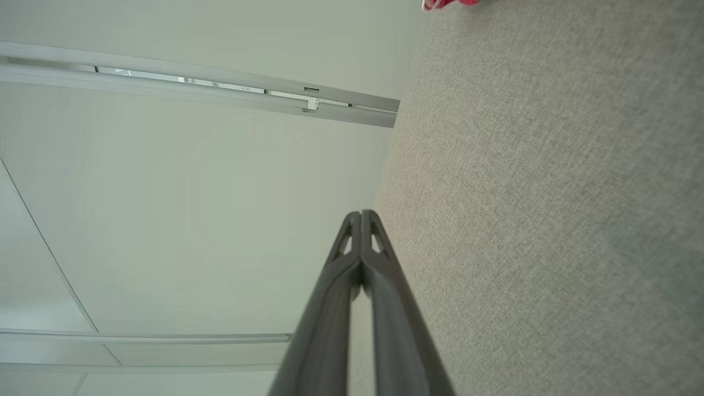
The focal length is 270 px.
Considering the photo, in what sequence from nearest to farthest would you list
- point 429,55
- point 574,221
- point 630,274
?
point 630,274
point 574,221
point 429,55

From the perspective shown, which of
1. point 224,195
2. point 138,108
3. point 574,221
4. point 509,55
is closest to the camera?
point 574,221

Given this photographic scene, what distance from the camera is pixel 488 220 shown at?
0.593 feet

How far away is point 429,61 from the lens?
0.995 feet

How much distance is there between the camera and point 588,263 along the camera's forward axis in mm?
120

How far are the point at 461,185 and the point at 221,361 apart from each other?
1.358 metres

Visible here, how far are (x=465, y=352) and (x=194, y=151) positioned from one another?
72.4cm

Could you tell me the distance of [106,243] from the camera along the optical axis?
0.787m

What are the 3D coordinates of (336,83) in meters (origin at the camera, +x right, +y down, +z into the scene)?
(-0.032, -0.274, 0.652)

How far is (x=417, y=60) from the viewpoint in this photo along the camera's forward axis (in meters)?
0.346

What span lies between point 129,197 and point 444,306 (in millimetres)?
849

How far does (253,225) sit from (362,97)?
0.494m

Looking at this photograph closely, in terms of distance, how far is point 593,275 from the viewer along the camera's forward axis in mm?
118

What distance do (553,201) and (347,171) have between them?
0.655 meters

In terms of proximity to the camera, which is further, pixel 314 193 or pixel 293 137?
pixel 314 193

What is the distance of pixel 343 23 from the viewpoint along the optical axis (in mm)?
583

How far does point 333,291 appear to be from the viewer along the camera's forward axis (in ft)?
0.223

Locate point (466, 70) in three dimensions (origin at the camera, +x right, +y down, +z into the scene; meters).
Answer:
(0.097, -0.106, 0.224)

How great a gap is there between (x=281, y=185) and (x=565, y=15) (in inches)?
27.89

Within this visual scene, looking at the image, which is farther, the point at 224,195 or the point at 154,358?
the point at 154,358

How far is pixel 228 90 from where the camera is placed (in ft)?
2.041

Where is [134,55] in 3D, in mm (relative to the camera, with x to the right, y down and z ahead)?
(-462, -303, 561)
